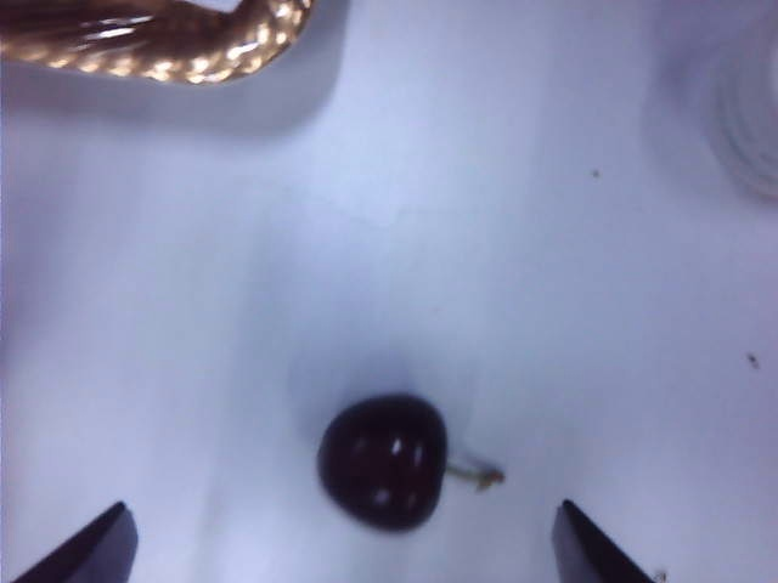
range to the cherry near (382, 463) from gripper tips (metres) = 0.02
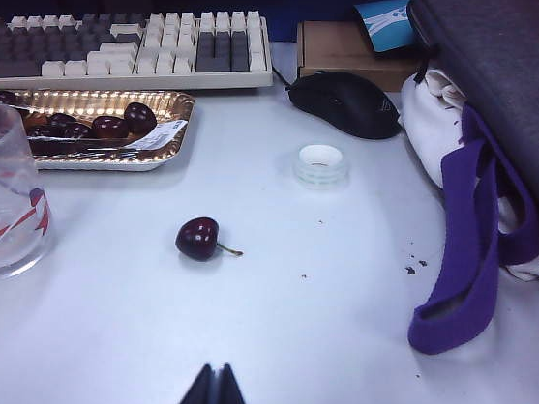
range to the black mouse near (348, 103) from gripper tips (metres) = 0.36
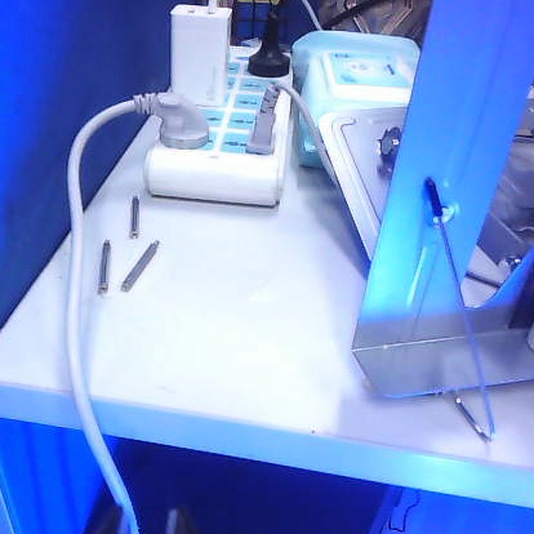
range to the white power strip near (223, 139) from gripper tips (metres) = 0.36
